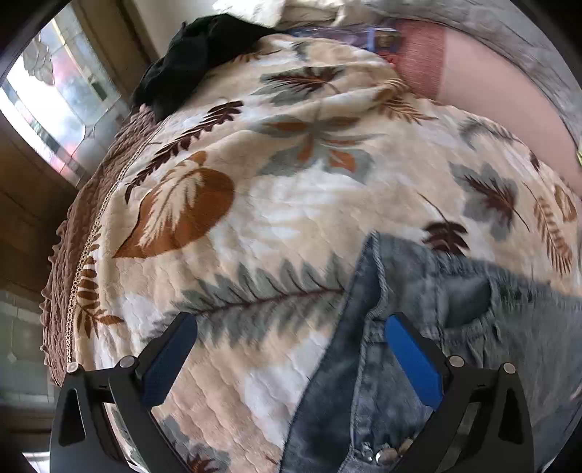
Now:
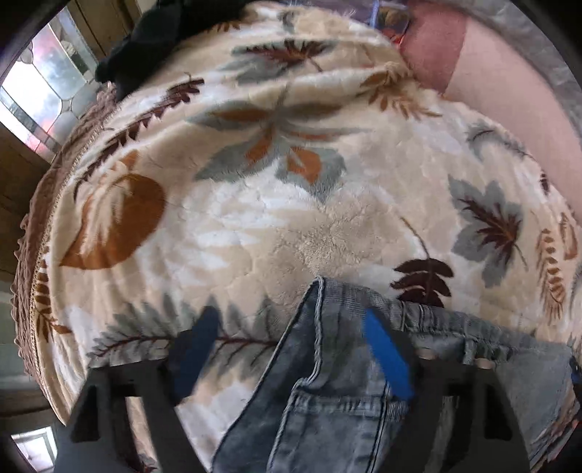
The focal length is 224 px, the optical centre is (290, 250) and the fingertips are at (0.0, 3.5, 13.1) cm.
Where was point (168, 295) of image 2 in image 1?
[243, 264]
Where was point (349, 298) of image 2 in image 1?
[397, 246]
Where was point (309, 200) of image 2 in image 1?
[353, 183]
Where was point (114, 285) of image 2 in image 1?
[184, 264]
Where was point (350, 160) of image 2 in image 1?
[375, 156]
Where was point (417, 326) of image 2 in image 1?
[448, 268]
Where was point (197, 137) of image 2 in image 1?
[256, 141]
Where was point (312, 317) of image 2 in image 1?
[372, 263]
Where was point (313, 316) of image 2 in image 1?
[373, 261]
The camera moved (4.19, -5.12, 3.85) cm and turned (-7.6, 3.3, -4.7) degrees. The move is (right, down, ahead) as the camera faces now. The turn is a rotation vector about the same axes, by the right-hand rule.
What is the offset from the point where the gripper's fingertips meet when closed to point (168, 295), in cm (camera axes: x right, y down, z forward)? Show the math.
In image 1: (243, 264)
Lens distortion: too large to triangulate
Estimated depth ≈ 15.1 cm
Right of the camera ≈ -9.3 cm
Down from the camera ≈ 3.4 cm
From the fingertips = (right, down, depth) - fingertips = (-9.3, 3.4, 15.1) - (0.0, 3.5, 13.1) = (-9.3, -0.1, 2.0) cm
Between the fingers? no
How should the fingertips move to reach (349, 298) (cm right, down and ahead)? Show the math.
In image 1: (397, 246)
Lens distortion: small
Corrected for the turn = (397, 246) rotated by (7.6, -3.3, 4.7) degrees = (384, 225)
Disparity in y = 225 - 298 = -73 px
Pixels from centre = 225 - 250 = -25 px
Depth = (focal length × move down - pixels from centre × move ahead) / disparity = (224 × (-5.12) - (-25) × 3.85) / (-73) = (-1146.88 - (-96.25)) / (-73) = -1050.63 / (-73) = 14.4 cm
Right of the camera ≈ 4.0 cm
Down from the camera ≈ 3.2 cm
From the fingertips = (right, down, depth) - fingertips = (4.0, 3.2, 14.4) - (0.0, 3.5, 13.1) = (4.0, -0.3, 1.3) cm
Between the fingers? maybe
